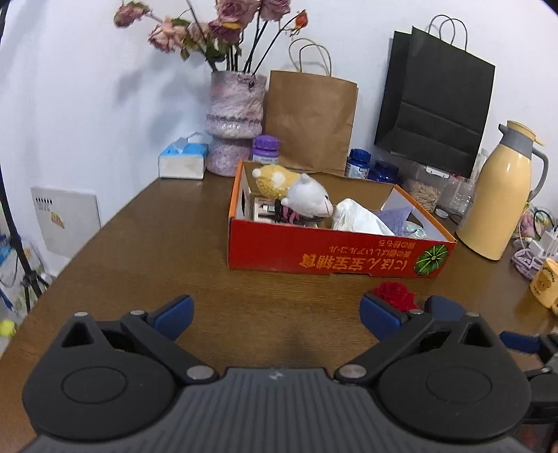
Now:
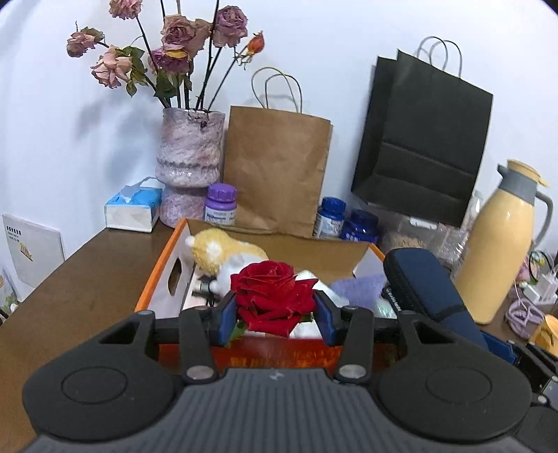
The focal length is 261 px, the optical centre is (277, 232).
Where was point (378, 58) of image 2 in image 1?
[395, 32]
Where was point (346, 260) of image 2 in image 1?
[376, 197]
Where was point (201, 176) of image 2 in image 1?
[248, 129]
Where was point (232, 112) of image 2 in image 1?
[272, 76]
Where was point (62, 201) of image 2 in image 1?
[99, 164]
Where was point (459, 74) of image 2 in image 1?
[464, 47]
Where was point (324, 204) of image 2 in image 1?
[352, 154]
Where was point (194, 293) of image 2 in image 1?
[260, 216]
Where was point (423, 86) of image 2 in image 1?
[434, 57]
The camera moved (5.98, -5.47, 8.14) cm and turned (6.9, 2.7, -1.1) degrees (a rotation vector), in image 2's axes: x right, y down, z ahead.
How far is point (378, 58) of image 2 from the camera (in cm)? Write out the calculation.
Match in image 1: (395, 32)
Lens distortion: too large to triangulate
Depth by eye ≈ 44.3 cm
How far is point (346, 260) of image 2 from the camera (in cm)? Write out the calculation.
Match in image 1: (376, 197)
Lens distortion: too large to triangulate
Depth by eye ≈ 46.2 cm
